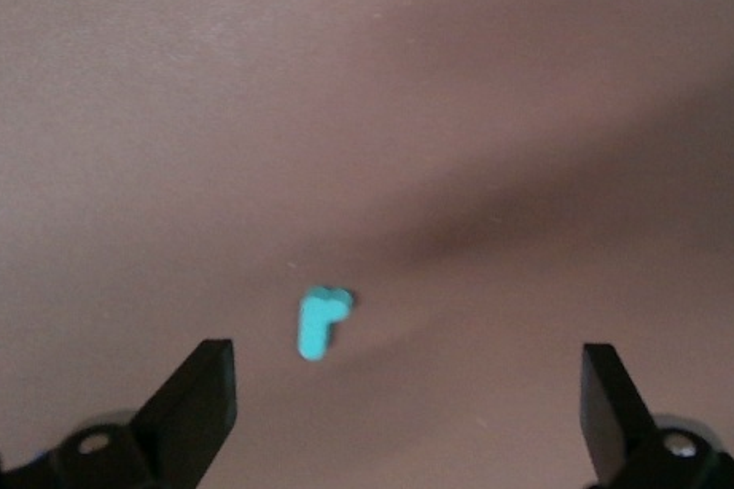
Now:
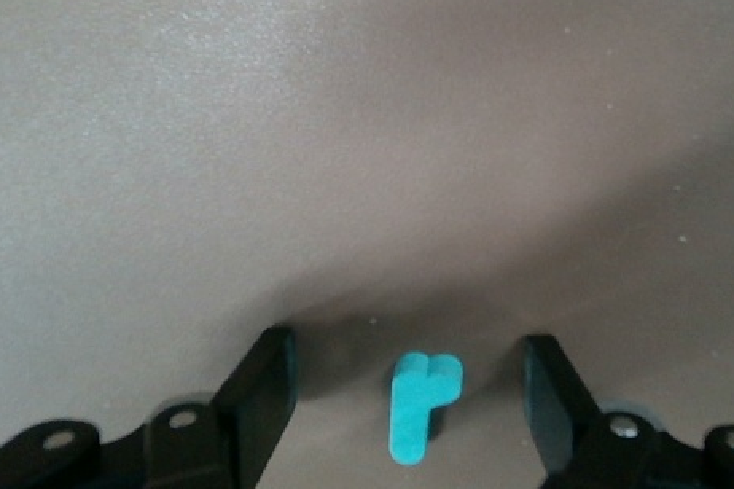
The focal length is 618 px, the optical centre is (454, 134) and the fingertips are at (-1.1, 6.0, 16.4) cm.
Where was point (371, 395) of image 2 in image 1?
[286, 313]
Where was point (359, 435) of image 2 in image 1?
[277, 339]
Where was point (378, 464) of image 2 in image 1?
[291, 359]
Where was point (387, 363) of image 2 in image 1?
[299, 291]
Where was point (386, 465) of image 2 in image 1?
[296, 360]
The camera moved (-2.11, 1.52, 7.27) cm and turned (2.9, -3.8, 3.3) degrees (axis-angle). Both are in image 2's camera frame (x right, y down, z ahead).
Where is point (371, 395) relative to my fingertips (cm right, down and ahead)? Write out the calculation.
Match in image 1: (286, 313)
Lens distortion: small
Corrected for the turn = (286, 313) rotated by (-2.9, 3.8, -3.3) degrees = (338, 353)
Parallax in y = 353 − 395 = -42 px
Pixels from centre = 353 − 134 = 219 px
Depth = (focal length × move down − pixels from centre × move ahead) / parallax = (618 × 1.52 − 219 × 7.27) / (-42) = (939.36 − 1592.13) / (-42) = -652.77 / (-42) = 15.5 cm
Right of the camera = (x − centre x) × depth / focal length = (371 − 454) × 15.5 / 618 = -2.1 cm
Down from the camera = (y − centre y) × depth / focal length = (395 − 134) × 15.5 / 618 = 6.5 cm
Offset = (right, down, depth) − fingertips = (-2.1, 6.5, 15.5) − (-1.1, 6.0, 16.4) = (-1.0, 0.5, -0.9) cm
Between the fingers? yes
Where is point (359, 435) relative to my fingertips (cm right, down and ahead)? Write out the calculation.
Match in image 1: (277, 339)
Lens distortion: small
Corrected for the turn = (277, 339) rotated by (-2.9, 3.8, -3.3) degrees = (331, 379)
Parallax in y = 379 − 435 = -56 px
Pixels from centre = 379 − 134 = 245 px
Depth = (focal length × move down − pixels from centre × move ahead) / parallax = (618 × 1.52 − 245 × 7.27) / (-56) = (939.36 − 1781.15) / (-56) = -841.79 / (-56) = 15.0 cm
Right of the camera = (x − centre x) × depth / focal length = (359 − 454) × 15.0 / 618 = -2.3 cm
Down from the camera = (y − centre y) × depth / focal length = (435 − 134) × 15.0 / 618 = 7.3 cm
Offset = (right, down, depth) − fingertips = (-2.3, 7.3, 15.0) − (-1.1, 6.0, 16.4) = (-1.2, 1.3, -1.4) cm
Between the fingers? maybe
